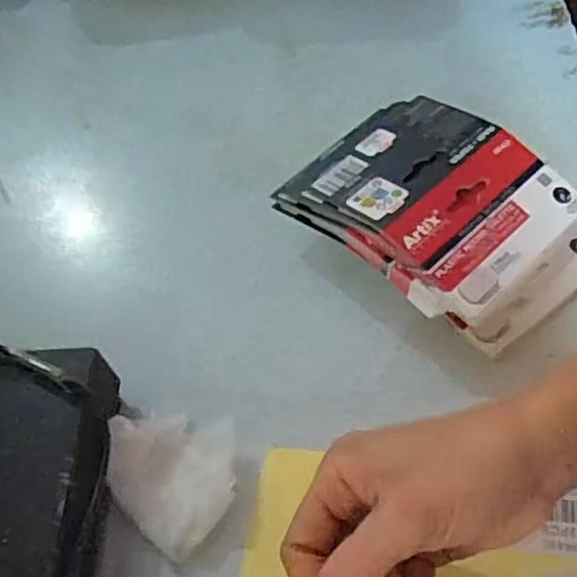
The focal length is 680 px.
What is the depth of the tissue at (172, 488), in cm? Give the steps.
Opposite edges: (176, 414), (176, 563)
True size ~ 7.2 cm
Size in the image = 563 - 414 = 149 px
Distance from the camera = focal length * true size / size in the image = 680 * 7.2 / 149 = 32.9 cm
